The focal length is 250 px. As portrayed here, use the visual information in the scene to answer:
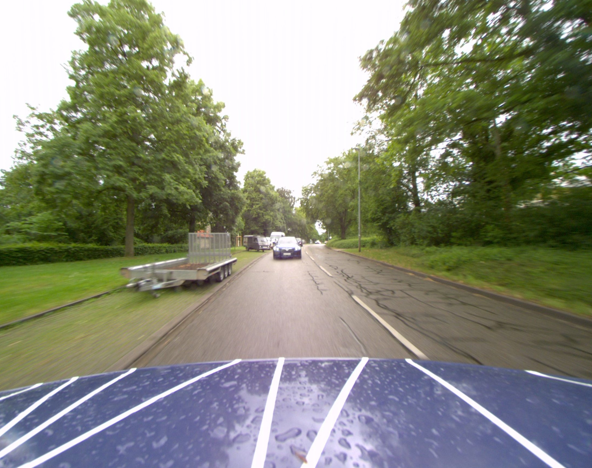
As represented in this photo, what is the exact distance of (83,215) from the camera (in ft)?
67.5

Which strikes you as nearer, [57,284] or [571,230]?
[57,284]

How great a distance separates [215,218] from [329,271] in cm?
1715

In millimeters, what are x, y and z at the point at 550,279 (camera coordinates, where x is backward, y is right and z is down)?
(-6098, 5857, 1044)

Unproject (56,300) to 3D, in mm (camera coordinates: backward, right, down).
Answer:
(-5375, -5533, 1514)

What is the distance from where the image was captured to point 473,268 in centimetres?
848

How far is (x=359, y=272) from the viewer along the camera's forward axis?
36.5ft

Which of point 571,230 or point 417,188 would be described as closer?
point 571,230

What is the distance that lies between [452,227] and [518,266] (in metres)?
8.02

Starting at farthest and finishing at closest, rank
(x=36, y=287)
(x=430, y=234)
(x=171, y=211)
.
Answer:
1. (x=171, y=211)
2. (x=430, y=234)
3. (x=36, y=287)

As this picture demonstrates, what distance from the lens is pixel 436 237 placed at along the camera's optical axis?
45.5ft

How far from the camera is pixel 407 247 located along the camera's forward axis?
58.1 ft

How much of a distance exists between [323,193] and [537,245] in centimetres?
2482

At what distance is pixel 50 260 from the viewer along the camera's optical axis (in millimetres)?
15756

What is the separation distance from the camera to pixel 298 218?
78.1m

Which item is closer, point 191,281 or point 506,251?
point 191,281

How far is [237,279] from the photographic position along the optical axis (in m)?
9.36

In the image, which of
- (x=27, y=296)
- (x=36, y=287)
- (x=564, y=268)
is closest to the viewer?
(x=27, y=296)

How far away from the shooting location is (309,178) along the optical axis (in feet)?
123

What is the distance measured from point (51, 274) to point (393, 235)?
20912 mm

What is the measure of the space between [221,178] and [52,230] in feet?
50.7

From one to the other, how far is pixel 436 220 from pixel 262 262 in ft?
33.4

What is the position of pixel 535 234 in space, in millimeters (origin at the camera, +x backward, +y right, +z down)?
(-9527, 8661, -5)
